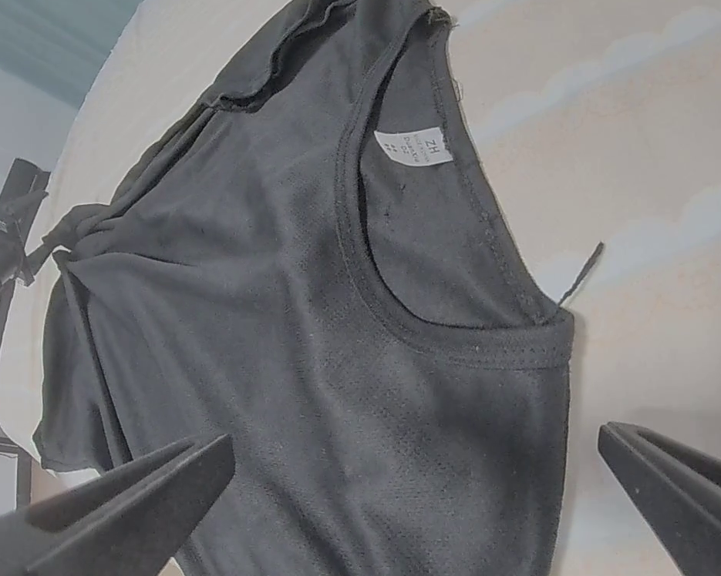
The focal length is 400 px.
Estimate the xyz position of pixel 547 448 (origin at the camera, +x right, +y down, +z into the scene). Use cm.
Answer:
(5.6, 5.0, 11.1)

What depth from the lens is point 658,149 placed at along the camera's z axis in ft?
0.360

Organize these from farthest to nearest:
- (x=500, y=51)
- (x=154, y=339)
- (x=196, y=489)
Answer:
(x=154, y=339) → (x=500, y=51) → (x=196, y=489)

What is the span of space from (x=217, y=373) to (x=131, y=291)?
145 mm

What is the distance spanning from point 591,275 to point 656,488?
0.241 feet

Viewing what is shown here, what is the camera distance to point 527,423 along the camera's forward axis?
0.116 m

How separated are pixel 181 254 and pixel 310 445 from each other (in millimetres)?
180

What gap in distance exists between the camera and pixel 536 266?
0.131 meters

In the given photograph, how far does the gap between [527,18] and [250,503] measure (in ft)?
0.874

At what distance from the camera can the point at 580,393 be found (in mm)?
112

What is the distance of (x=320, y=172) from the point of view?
0.201 metres

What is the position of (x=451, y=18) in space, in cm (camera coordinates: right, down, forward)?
(4.8, -14.8, 18.6)

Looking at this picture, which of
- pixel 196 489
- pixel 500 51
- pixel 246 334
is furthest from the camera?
pixel 246 334

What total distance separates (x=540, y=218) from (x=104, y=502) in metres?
0.147

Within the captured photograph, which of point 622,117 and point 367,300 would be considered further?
point 367,300

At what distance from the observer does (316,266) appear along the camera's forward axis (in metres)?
0.188

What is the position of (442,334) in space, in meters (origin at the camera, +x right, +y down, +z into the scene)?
(0.029, 0.017, 0.143)

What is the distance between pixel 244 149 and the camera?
0.850ft

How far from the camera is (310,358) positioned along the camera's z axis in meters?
0.180

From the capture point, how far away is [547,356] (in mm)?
115

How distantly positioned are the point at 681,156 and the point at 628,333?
0.209 feet

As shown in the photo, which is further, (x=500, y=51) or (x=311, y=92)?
(x=311, y=92)

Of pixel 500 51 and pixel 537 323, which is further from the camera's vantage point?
pixel 500 51
